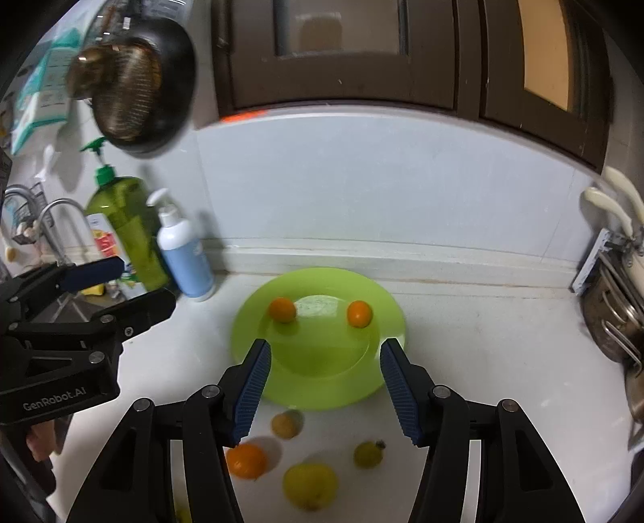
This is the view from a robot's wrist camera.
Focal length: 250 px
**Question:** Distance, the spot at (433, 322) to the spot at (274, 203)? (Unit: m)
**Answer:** Around 0.284 m.

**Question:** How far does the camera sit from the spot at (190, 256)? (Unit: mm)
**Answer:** Estimated at 313 mm.

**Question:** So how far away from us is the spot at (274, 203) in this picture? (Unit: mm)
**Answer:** Looks like 342 mm.

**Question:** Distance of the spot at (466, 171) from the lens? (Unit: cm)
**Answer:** Estimated at 27.1 cm.

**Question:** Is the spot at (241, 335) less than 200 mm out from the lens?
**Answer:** nope

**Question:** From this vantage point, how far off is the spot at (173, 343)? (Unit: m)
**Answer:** 0.306 m.

